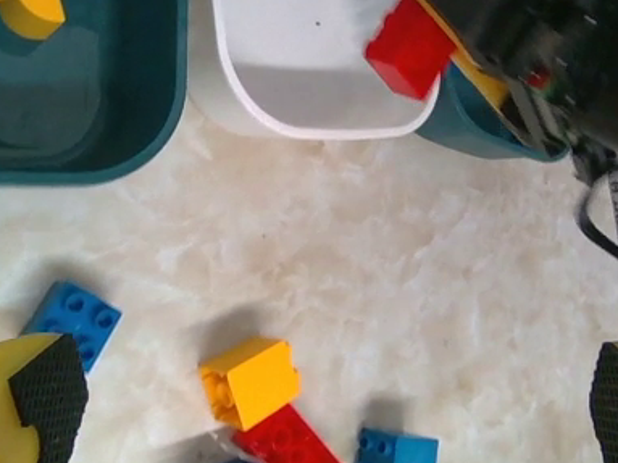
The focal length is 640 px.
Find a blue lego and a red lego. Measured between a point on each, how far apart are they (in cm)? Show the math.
Blue lego: pixel (73, 310), depth ≈ 28.9 cm
Red lego: pixel (284, 442), depth ≈ 34.6 cm
Difference in the image plane ≈ 12.7 cm
Depth difference = 34.6 − 28.9 = 5.7 cm
Straight-line distance = √(difference in the image plane² + depth difference²) = √(12.7² + 5.7²) = 13.9 cm
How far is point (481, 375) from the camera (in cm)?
48.7
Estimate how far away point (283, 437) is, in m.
0.345
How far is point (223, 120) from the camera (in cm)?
35.7
